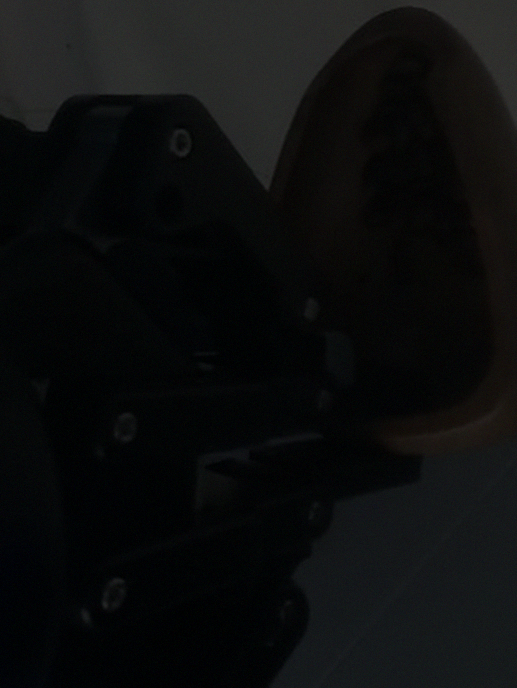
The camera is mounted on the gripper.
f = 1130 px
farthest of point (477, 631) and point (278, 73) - Point (477, 631).
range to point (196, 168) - 15.1 centimetres.
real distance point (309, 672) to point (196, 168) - 93.9 centimetres.
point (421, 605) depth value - 105.5 centimetres.
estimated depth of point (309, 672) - 103.4 centimetres.
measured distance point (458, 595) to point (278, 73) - 63.6 centimetres.
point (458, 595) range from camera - 104.8 centimetres.
